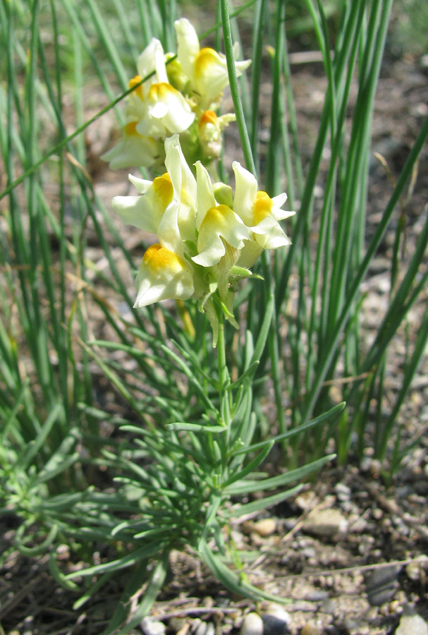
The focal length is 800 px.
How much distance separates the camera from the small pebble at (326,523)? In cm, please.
32.4
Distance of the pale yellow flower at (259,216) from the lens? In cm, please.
23.0
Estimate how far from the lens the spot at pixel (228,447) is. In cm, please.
27.3
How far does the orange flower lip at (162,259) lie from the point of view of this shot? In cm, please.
22.1
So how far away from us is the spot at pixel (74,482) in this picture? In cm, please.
35.0
